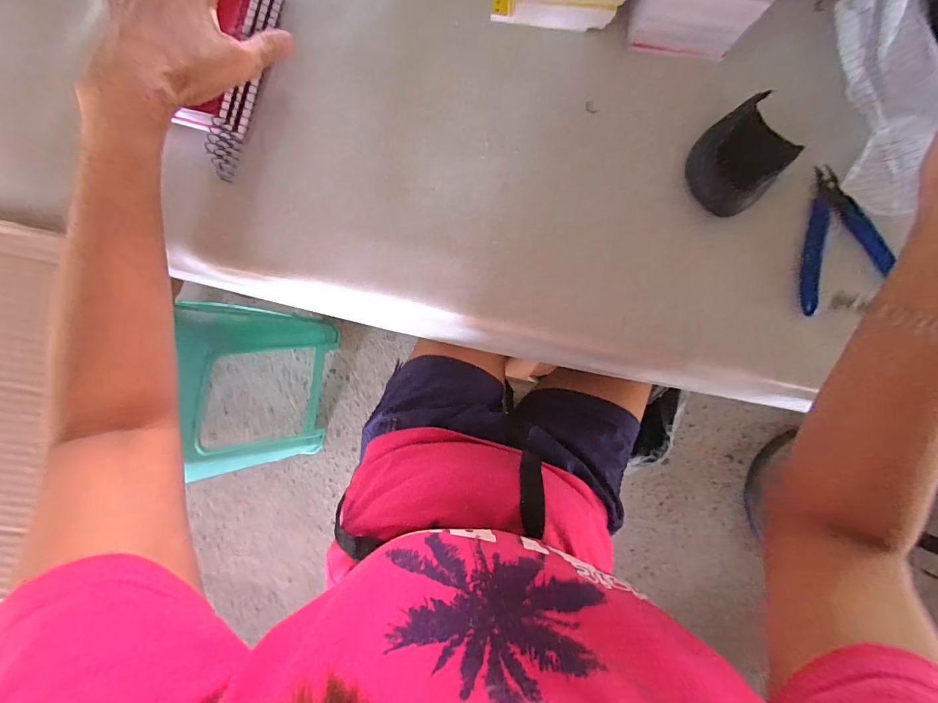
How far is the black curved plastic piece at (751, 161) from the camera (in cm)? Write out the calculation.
Endpoints: (708, 213), (802, 145)
Real span ≈ 9.3 cm
Span in the image = √((802 − 708)² + (213 − 145)²) = 116 px
Focal length ≈ 410 px
Depth = focal length × real span / span in the image = 410 × 9.3 / 116 = 32.9 cm
